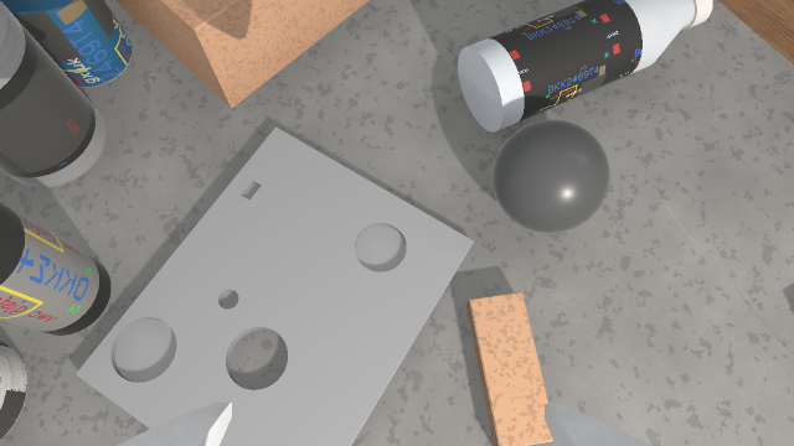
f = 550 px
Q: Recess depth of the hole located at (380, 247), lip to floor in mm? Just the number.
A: 4
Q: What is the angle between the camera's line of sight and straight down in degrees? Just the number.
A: 21
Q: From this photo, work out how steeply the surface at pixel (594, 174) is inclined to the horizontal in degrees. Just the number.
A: 36
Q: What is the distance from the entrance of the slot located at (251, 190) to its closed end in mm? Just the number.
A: 4
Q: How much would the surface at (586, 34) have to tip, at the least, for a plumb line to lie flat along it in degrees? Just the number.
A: 77
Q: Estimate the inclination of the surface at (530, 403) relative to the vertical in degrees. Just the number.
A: 90
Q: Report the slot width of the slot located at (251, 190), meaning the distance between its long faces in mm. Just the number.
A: 7
